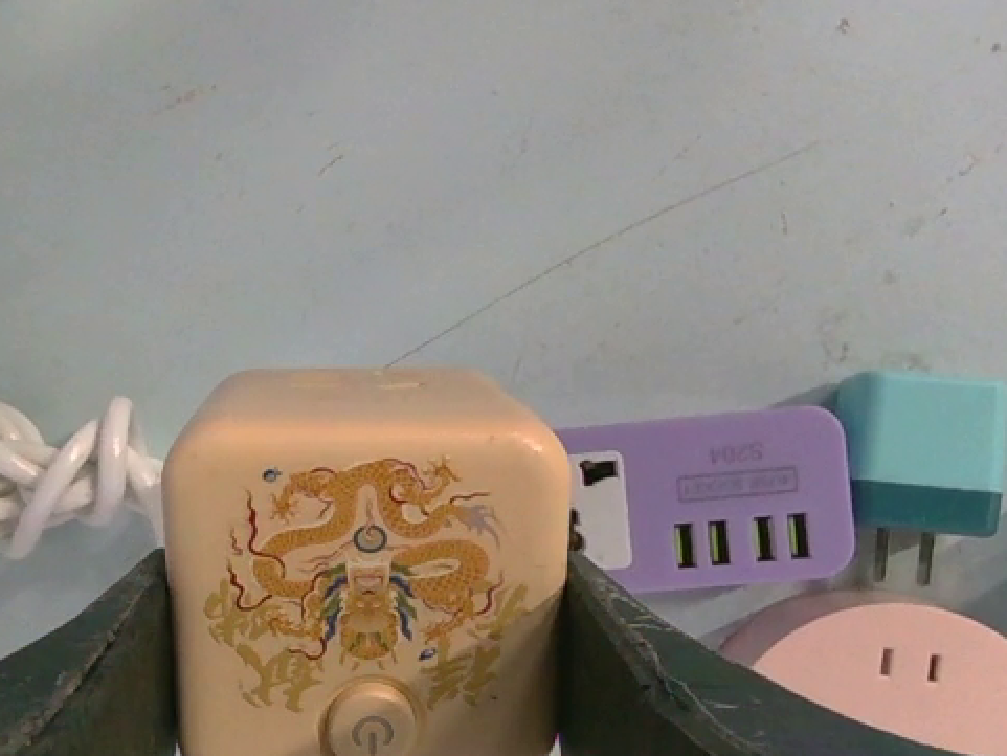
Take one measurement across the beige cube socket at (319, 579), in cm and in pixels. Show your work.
True size ≈ 5.4 cm
Edges: (170, 584), (564, 573)
Size in pixels = √((564 − 170)² + (584 − 573)²) = 394 px
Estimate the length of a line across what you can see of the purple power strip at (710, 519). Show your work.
True size ≈ 4.7 cm
Edges: (700, 417), (717, 584)
Size in pixels = √((717 − 700)² + (584 − 417)²) = 168 px
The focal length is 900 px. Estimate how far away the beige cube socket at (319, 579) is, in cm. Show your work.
Depth = focal length × true size / size in pixels = 900 × 5.4 / 394 = 12.3 cm
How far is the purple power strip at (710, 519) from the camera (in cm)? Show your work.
Depth = focal length × true size / size in pixels = 900 × 4.7 / 168 = 25.2 cm
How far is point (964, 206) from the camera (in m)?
0.27
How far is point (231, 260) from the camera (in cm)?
30.0
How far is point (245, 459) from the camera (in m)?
0.12
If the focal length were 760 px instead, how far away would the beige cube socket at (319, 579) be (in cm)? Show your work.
Depth = focal length × true size / size in pixels = 760 × 5.4 / 394 = 10.4 cm
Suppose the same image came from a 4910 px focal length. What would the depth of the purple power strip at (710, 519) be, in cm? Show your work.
Depth = focal length × true size / size in pixels = 4910 × 4.7 / 168 = 137.4 cm
